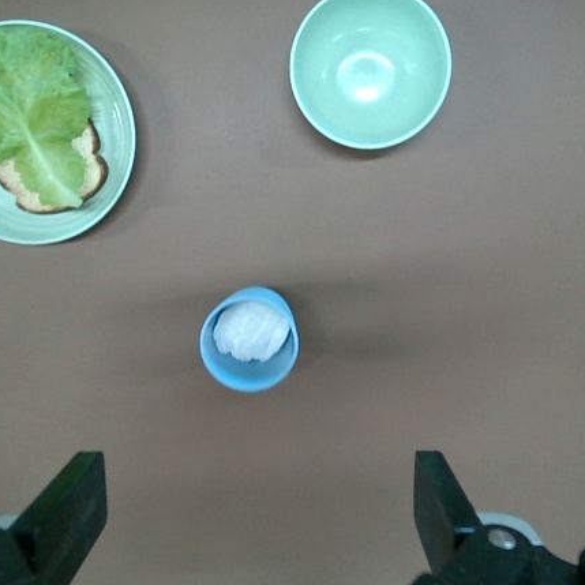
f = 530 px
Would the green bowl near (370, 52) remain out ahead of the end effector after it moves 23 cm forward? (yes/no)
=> Yes.
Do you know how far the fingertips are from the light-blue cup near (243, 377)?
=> 29.7 cm.
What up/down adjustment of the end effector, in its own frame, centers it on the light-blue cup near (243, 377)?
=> 6.1 cm down.
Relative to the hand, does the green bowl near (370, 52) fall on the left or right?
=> Right.
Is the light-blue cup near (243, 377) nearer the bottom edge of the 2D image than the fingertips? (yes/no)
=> No.
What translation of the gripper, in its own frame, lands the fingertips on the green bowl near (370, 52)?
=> 7.8 cm right, 22.5 cm up, 33.3 cm forward.
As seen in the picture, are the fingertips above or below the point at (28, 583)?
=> Above.
